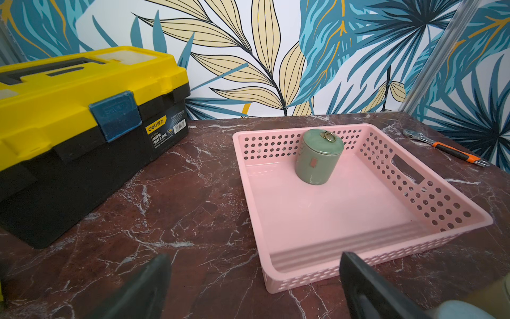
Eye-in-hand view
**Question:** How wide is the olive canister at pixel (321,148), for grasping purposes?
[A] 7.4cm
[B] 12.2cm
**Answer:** A

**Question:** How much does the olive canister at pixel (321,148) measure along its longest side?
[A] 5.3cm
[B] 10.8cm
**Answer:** B

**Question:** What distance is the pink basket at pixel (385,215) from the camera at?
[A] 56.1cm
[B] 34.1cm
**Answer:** B

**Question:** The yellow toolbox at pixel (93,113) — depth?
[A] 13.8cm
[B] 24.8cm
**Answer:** B

